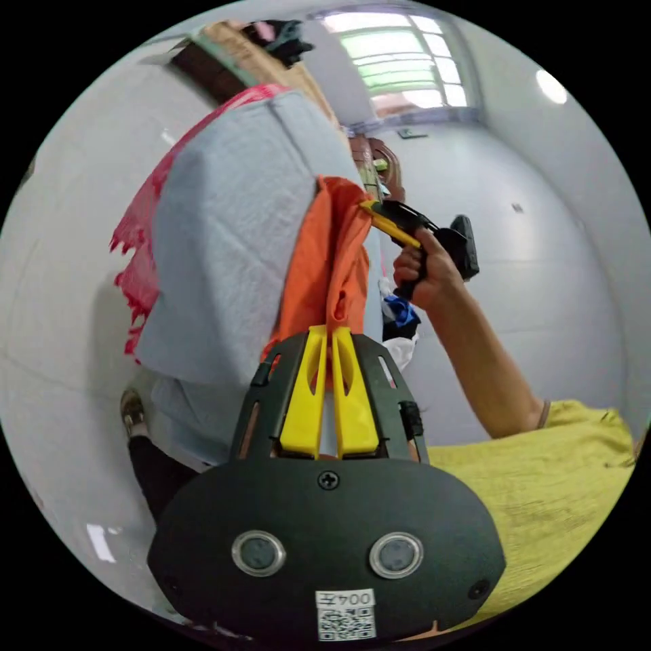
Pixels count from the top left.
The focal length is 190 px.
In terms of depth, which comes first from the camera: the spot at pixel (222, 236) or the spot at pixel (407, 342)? The spot at pixel (222, 236).
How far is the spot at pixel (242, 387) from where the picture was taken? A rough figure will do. 174 mm.
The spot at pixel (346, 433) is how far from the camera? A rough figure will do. 65 mm.
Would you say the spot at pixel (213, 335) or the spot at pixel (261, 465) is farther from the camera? The spot at pixel (213, 335).
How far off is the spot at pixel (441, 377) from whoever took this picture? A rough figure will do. 1378 mm.
